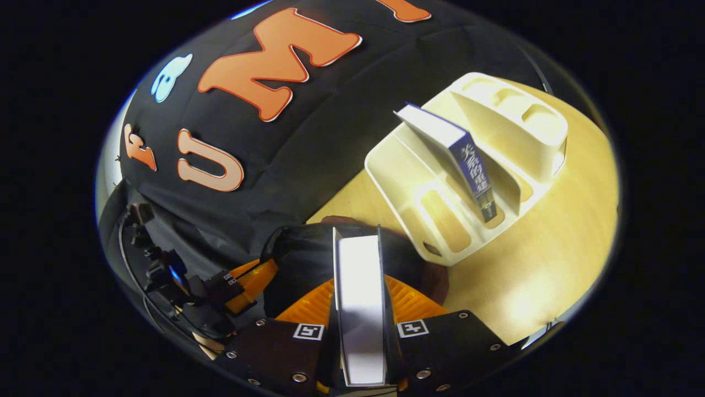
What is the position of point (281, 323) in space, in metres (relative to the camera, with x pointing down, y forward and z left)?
(0.069, 0.063, 0.036)

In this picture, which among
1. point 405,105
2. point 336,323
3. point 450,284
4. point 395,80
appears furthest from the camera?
point 405,105

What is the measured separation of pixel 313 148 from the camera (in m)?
0.508

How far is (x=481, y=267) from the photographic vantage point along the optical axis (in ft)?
0.766

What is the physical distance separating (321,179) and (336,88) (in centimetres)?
36.3

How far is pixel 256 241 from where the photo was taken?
27.08 inches

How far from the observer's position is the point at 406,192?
39.6 cm

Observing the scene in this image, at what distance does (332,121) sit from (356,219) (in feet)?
1.136

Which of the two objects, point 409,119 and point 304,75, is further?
point 304,75

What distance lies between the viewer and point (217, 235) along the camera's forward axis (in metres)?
0.584

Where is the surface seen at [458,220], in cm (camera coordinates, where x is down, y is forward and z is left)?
(4.1, 31.2, -21.3)

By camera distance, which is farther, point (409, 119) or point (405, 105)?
point (405, 105)

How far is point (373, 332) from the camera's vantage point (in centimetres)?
8.7

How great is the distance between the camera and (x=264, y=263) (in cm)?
21.4

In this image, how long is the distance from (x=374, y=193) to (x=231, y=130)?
494mm

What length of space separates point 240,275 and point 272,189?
448mm

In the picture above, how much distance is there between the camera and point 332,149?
53.4 centimetres

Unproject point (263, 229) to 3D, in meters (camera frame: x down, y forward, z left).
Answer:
(0.127, 0.673, 0.382)

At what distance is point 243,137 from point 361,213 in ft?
1.474

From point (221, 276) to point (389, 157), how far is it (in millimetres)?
363

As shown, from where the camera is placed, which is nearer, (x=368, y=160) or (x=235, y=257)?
(x=368, y=160)

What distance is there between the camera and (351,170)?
2.076 feet

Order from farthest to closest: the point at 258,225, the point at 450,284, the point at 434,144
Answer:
1. the point at 258,225
2. the point at 450,284
3. the point at 434,144
